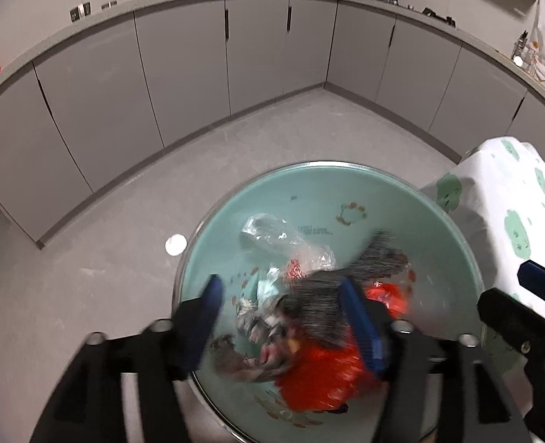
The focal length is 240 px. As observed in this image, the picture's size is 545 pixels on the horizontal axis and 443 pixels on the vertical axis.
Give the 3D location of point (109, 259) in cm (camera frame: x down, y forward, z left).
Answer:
(14.7, 77.3, 63.0)

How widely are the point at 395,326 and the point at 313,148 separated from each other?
118.8 cm

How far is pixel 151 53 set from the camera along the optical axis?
657 millimetres

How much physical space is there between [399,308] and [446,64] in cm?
140.9

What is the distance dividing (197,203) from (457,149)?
4.848 ft

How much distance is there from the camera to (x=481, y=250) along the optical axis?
0.479ft

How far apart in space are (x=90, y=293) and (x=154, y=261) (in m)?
0.306

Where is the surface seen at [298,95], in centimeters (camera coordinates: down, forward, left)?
(-84.5, 146.0, -16.9)

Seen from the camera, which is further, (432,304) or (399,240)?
(399,240)

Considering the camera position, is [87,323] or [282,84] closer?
[87,323]

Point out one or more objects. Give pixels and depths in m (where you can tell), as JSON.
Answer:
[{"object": "dark grey mesh rag", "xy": [319, 295]}, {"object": "plaid cloth", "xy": [257, 330]}, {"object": "small white disc", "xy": [176, 244], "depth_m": 0.833}, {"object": "teal basin", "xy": [381, 196], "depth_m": 0.202}, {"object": "red plastic bag", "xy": [319, 373]}]

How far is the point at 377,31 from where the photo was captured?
1.004 metres

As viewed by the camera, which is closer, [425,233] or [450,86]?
[425,233]

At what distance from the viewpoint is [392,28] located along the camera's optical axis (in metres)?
0.924

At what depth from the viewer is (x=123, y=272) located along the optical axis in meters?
0.751

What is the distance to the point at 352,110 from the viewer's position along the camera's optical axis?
56.60 inches

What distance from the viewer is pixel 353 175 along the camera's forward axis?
7.87 inches

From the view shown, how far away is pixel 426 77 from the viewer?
3.238 feet
